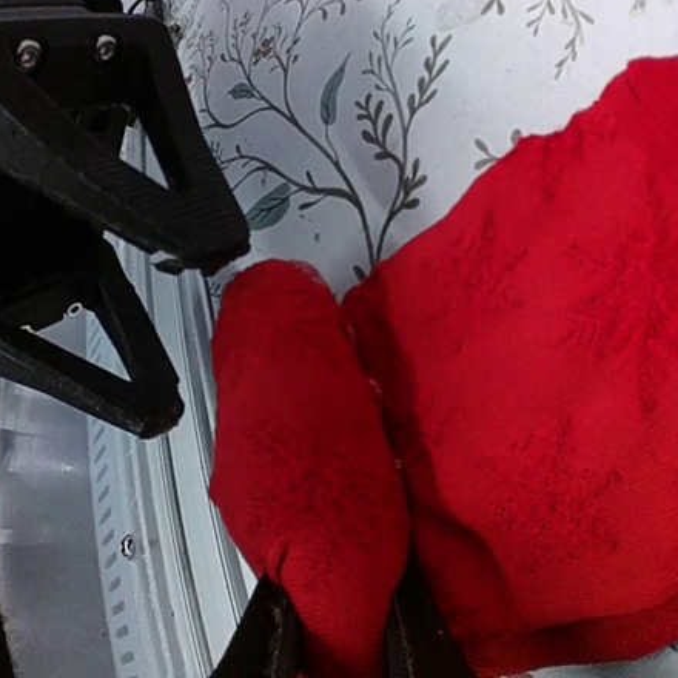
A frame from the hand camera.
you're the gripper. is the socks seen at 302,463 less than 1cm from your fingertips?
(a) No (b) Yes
(a)
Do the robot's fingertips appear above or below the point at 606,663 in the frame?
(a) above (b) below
(a)
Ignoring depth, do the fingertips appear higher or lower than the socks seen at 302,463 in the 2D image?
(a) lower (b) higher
(a)
